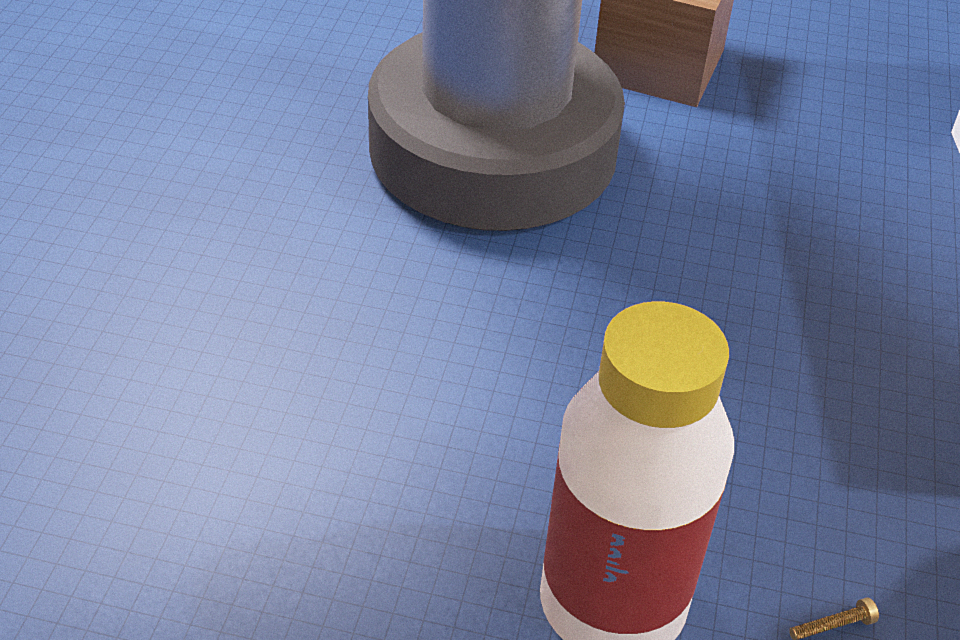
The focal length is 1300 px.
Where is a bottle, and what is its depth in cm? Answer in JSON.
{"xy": [638, 479], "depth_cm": 31.8}
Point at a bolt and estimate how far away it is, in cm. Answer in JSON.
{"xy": [834, 621], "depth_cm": 38.0}
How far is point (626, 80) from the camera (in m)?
0.57
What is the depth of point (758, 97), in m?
0.57
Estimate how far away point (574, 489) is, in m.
0.33
